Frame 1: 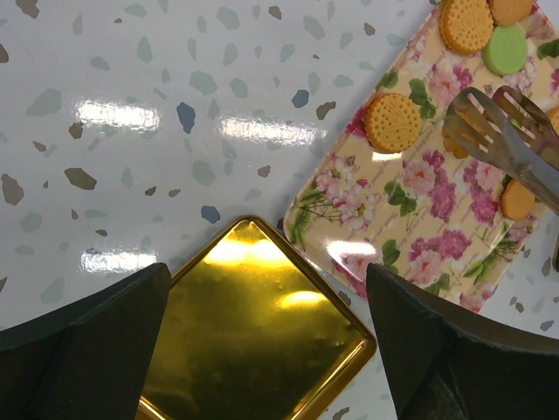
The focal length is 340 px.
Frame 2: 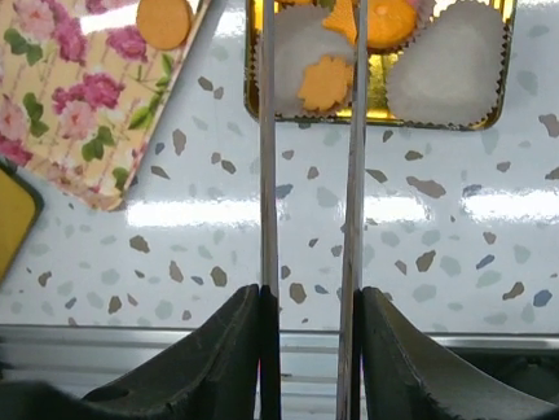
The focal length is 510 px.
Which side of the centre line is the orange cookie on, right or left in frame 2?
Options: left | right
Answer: left
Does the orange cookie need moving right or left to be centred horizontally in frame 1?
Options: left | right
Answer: left
